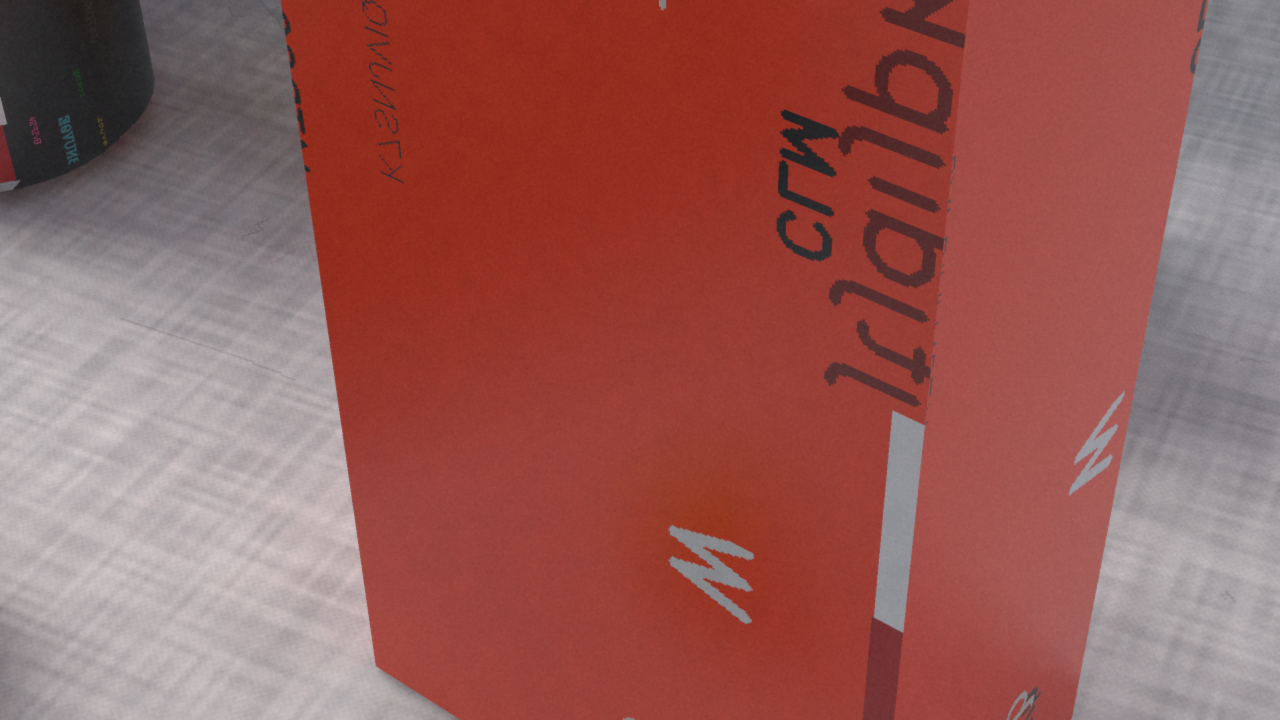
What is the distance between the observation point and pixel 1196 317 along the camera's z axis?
41.8 centimetres

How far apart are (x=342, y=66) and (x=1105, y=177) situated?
3.91 inches

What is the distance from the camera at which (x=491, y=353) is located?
27.2cm

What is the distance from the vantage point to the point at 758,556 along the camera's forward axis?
257mm

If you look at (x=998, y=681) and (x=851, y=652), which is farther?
(x=998, y=681)

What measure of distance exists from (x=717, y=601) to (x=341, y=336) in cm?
7.1

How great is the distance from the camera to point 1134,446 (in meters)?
0.386

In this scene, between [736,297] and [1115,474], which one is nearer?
[736,297]

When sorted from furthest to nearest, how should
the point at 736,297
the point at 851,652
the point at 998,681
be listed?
1. the point at 998,681
2. the point at 851,652
3. the point at 736,297

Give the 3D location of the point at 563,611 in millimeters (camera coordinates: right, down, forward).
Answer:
(-11, 38, 295)

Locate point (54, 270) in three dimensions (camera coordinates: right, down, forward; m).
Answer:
(-0.129, -0.020, 0.436)

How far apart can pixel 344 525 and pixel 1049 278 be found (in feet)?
0.571

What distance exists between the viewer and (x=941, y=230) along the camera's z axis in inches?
8.19

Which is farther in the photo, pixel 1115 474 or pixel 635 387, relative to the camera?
pixel 1115 474

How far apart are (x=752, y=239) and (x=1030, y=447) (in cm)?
5.6

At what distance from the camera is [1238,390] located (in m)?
0.399

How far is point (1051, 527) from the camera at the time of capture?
0.280m

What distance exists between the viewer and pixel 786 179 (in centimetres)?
21.9

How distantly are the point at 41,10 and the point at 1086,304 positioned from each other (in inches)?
10.63

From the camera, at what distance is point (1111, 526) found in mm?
369

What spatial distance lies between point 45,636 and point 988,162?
8.36 inches

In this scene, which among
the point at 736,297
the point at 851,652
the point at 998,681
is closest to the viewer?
the point at 736,297

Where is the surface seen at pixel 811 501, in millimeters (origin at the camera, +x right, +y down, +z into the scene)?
(21, 18, 245)
